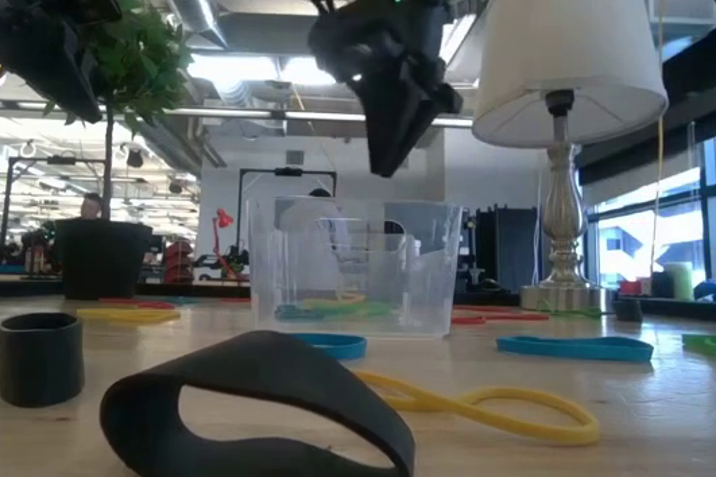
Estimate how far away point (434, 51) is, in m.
0.35
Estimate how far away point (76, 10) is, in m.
0.39
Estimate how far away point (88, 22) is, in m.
0.41
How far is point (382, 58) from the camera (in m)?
0.33
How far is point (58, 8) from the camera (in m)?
0.38
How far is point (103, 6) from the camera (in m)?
0.40
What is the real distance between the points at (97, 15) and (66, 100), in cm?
10.0
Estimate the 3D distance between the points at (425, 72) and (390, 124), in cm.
6.8
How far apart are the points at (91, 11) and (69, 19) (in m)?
0.02
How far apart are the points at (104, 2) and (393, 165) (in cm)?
29.5
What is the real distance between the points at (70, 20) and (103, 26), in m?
0.03
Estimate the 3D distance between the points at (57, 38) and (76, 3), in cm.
5.0
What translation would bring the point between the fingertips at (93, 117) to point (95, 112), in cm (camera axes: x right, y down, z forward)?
0.3, -0.3, -0.4
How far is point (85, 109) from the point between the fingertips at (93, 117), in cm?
0.9
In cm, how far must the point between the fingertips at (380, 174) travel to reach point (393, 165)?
1.4
